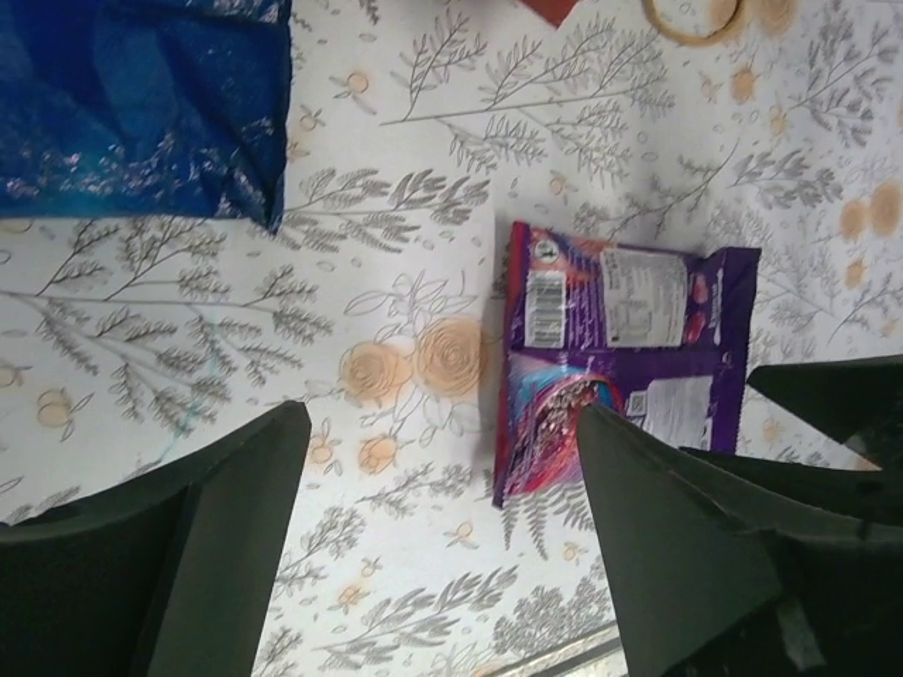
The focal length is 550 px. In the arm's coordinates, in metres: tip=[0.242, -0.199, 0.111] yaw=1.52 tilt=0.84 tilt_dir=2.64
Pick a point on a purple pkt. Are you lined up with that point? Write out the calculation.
Purple pkt: pixel (635, 330)
Going straight down, the gripper lands at: (342, 360)
Gap right in the image ≈ 0.139 m
Gap up in the image ≈ 0.009 m
Image right, in the arm's axes = (cos(yaw), sin(yaw)) = (cos(1.52), sin(1.52)) = (0.051, 0.999)
Image up, in the arm's axes = (-sin(yaw), cos(yaw)) = (-0.999, 0.051)
Move = gap right · image right + gap up · image up = 0.139 · (0.051, 0.999) + 0.009 · (-0.999, 0.051) = (-0.002, 0.139) m
Goal = tip + move = (0.242, -0.199) + (-0.002, 0.139) = (0.240, -0.060) m
Length of the move = √((-0.002)² + 0.139²) = 0.139 m
Lined up (within 0.02 m)? 0.139 ≥ 0.02, so no
